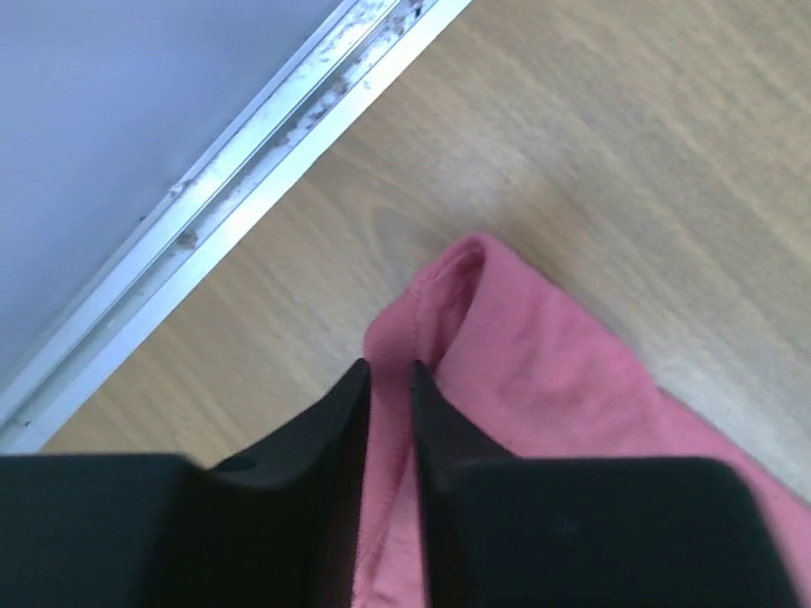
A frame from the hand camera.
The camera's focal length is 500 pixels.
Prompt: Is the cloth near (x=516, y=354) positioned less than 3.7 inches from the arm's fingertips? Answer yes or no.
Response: yes

